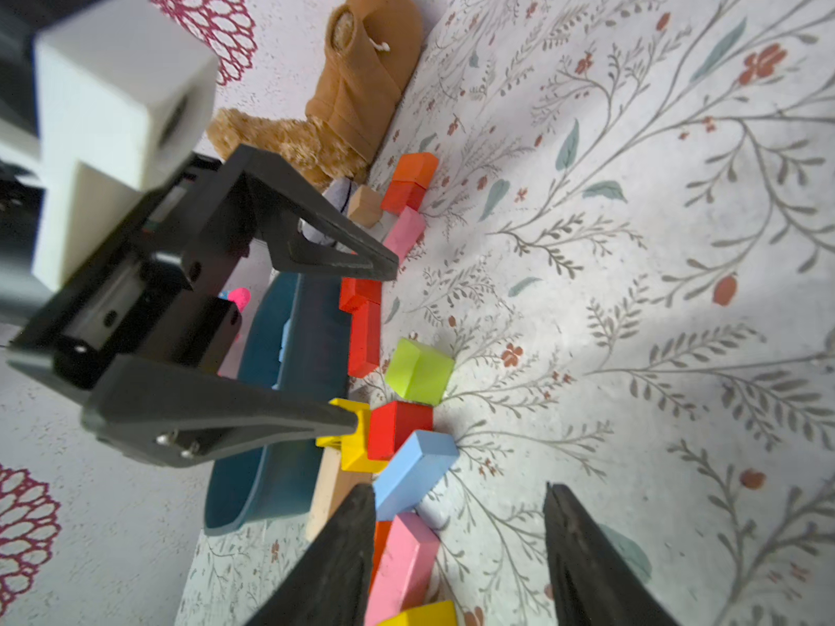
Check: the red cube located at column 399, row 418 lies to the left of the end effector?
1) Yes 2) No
1
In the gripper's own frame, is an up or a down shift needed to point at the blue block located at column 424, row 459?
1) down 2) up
1
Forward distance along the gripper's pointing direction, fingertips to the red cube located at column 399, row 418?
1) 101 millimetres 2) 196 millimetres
1
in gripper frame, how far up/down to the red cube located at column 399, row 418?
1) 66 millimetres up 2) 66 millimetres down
2
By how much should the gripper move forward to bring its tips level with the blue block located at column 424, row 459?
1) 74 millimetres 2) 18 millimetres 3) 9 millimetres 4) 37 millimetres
1
